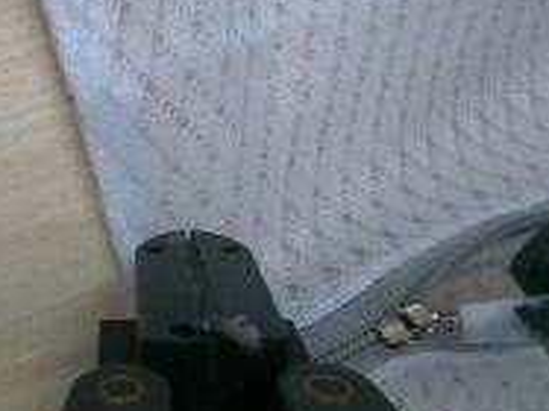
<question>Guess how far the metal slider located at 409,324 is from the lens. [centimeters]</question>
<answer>It's roughly 11.8 cm from the lens.</answer>
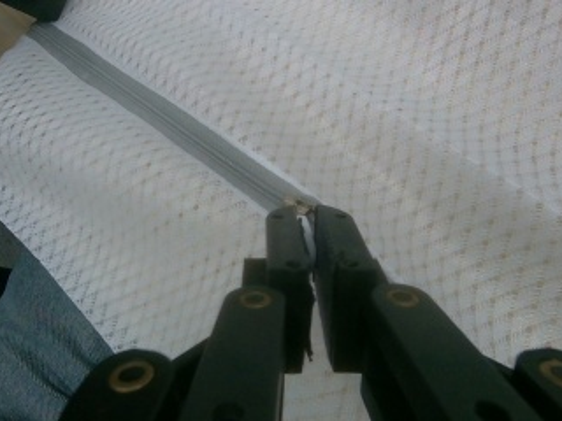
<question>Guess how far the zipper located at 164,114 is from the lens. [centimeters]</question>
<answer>It's roughly 18.7 cm from the lens.</answer>
